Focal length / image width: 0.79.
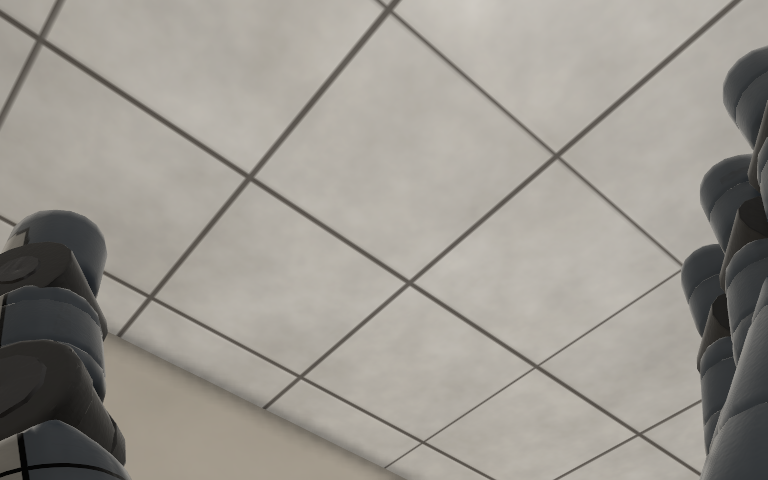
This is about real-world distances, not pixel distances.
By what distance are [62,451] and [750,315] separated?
100mm

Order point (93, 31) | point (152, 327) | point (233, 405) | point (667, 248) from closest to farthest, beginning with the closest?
point (93, 31)
point (667, 248)
point (152, 327)
point (233, 405)

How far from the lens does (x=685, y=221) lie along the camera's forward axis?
2.908 ft

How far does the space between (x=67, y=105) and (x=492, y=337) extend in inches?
28.73

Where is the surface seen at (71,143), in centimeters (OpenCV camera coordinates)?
(-42.3, -13.1, 82.3)

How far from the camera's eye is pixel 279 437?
3.750 feet

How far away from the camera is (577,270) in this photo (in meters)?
0.945

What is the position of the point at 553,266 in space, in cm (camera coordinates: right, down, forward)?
(26.2, 4.1, 94.1)

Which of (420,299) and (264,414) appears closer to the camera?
(420,299)

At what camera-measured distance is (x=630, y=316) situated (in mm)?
1002

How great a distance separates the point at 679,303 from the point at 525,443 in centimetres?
43.0

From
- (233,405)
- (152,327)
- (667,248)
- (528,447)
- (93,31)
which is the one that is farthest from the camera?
(528,447)

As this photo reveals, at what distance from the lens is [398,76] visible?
76.0 centimetres

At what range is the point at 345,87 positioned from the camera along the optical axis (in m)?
0.769

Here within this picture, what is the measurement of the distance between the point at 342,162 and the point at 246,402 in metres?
0.552

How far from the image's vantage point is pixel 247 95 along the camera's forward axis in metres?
0.778

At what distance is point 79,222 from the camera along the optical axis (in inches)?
5.25

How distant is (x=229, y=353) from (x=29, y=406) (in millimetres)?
1025

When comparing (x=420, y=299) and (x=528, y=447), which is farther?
(x=528, y=447)

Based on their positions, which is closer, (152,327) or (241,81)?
(241,81)

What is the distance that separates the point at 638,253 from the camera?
3.028 ft

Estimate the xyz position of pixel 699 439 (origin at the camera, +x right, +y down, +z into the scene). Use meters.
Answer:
(0.623, 0.394, 1.201)

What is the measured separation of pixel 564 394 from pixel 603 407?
88 mm
